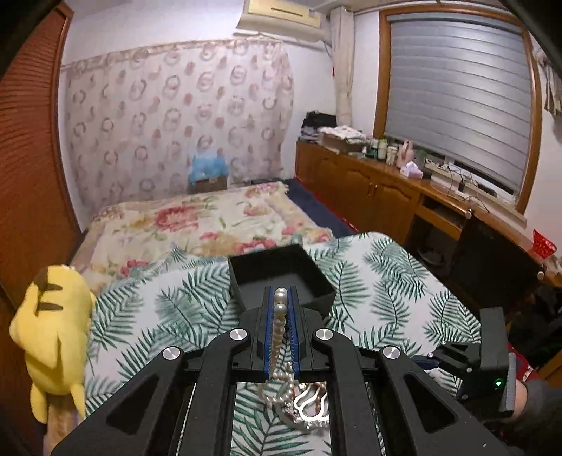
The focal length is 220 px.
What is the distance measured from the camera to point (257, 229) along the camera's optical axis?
104.1 cm

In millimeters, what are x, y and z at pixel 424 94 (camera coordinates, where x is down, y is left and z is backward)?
(-1203, -1193, -1188)

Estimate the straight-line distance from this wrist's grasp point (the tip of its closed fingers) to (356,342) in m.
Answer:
0.22

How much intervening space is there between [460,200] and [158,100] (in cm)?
248.9

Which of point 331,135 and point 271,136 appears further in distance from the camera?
point 271,136

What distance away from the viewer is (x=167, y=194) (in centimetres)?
189.2

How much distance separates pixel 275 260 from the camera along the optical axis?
0.37 metres

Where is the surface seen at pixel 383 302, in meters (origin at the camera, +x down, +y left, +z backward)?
(0.113, -0.183, -0.342)

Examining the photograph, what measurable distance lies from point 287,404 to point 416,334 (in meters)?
0.23

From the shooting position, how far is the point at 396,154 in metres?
1.49

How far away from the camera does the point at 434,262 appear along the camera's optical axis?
132.8 cm

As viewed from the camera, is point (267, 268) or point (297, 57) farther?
point (297, 57)

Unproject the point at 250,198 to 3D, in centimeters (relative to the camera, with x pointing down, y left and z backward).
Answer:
(-25.5, 19.2, -134.8)

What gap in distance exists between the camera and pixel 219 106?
1.70 m

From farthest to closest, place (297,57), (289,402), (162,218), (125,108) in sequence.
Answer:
(297,57) → (125,108) → (162,218) → (289,402)

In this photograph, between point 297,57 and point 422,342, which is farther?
point 297,57

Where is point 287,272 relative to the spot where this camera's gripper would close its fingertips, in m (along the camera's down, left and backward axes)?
(0.027, -0.013, -0.259)

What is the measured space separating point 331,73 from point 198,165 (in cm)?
181.7

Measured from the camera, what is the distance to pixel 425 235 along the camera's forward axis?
1396 mm

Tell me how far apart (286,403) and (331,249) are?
0.33 meters

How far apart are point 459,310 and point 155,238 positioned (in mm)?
1166

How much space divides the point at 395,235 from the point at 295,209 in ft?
2.46

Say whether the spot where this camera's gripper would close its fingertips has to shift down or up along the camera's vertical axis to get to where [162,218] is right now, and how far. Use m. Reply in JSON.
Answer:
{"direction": "up", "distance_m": 0.148}

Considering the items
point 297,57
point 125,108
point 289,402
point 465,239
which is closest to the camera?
point 289,402

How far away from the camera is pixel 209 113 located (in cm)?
170.1

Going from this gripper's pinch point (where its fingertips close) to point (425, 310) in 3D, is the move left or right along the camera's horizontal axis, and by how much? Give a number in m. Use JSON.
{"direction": "right", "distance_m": 0.270}

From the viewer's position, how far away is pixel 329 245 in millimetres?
471
